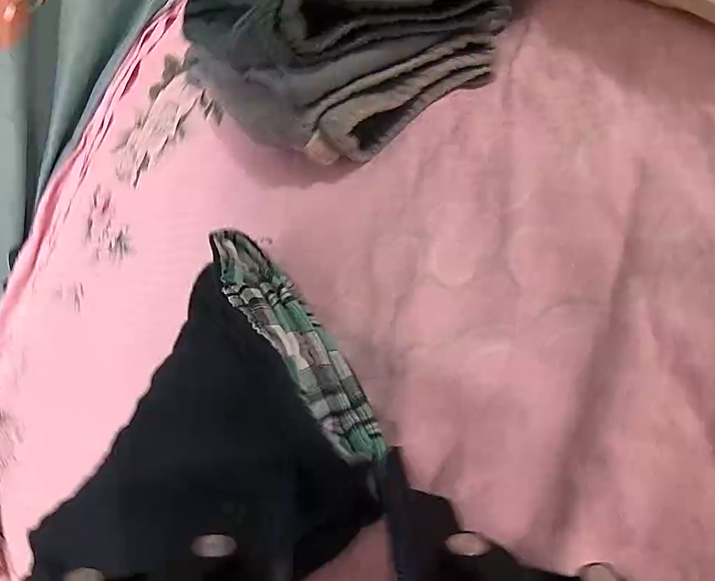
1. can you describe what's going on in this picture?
a dark piece of clothing with a plaid strip along one edge is lying on a pink cloth with a floral print on one side. a stack of folded grey and dark fabric sits near the top, and dark gripper parts poke in along the bottom.
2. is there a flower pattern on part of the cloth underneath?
yes, there is
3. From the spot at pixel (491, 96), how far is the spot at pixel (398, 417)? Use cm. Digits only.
14.1
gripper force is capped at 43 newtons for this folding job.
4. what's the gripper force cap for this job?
the gripper force is capped at 43 newtons.
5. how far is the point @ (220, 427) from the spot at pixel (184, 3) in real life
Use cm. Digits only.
55.4
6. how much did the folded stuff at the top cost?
can't tell from a photo
